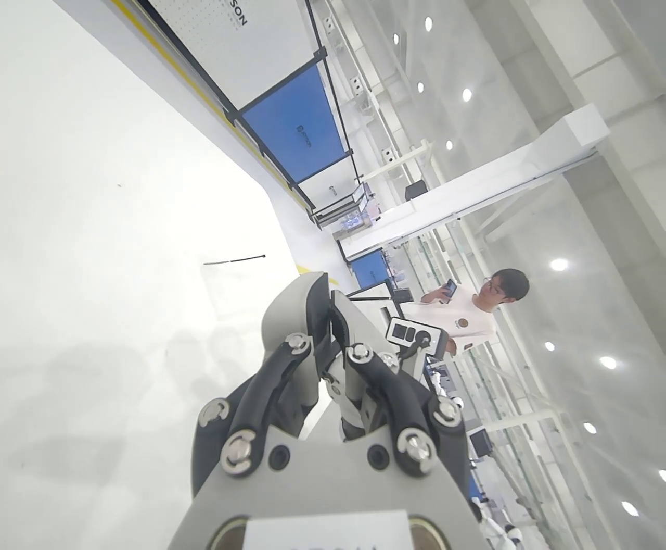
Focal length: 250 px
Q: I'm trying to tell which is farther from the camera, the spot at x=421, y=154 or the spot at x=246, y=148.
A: the spot at x=421, y=154
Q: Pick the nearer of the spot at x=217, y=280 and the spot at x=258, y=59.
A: the spot at x=217, y=280
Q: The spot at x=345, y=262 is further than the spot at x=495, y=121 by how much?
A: roughly 5.0 feet
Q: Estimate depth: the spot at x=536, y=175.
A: roughly 7.8 feet
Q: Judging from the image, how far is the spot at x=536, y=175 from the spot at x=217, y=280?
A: roughly 10.8 feet
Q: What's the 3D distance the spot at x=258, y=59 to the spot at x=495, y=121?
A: roughly 9.5 feet
